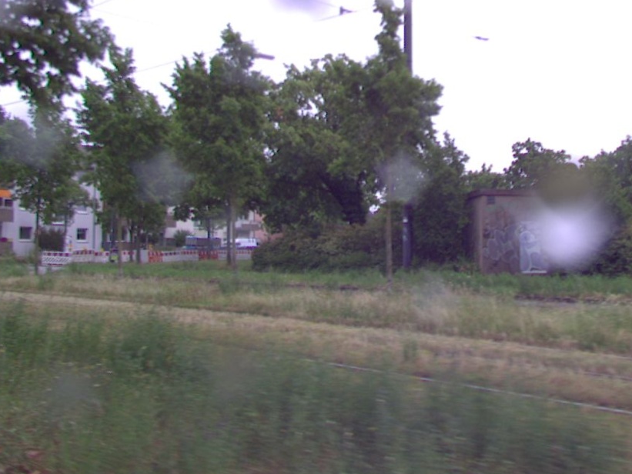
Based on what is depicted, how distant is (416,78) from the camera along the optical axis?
16.9 m

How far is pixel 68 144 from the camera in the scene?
30156 millimetres

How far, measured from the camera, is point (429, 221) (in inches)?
1245

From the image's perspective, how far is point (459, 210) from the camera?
29.9 m

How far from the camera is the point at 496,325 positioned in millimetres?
13102

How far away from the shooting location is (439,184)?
29.2 meters

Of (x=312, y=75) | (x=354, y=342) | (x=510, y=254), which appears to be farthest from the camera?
(x=312, y=75)

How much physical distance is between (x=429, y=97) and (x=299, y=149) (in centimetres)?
1754

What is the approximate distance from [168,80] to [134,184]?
512 centimetres

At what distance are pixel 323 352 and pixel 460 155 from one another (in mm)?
21004

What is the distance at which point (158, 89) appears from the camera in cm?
2153

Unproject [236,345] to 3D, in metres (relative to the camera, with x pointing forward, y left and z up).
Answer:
(12.19, 1.18, -1.63)

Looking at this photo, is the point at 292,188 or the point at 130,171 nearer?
the point at 130,171

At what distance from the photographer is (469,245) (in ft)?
101

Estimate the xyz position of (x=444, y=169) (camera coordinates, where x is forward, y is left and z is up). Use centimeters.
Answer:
(2952, -503, 254)

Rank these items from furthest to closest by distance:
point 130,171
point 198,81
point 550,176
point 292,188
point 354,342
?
point 550,176 → point 292,188 → point 130,171 → point 198,81 → point 354,342

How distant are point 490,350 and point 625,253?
1545 cm

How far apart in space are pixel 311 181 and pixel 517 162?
27.0 m

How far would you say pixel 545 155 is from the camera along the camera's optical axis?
188ft

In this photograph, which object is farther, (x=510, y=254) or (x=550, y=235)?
(x=510, y=254)

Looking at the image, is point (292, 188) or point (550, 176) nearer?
point (292, 188)

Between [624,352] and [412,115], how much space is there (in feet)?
26.5

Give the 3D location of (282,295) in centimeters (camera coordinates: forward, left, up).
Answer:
(2012, 81, -146)
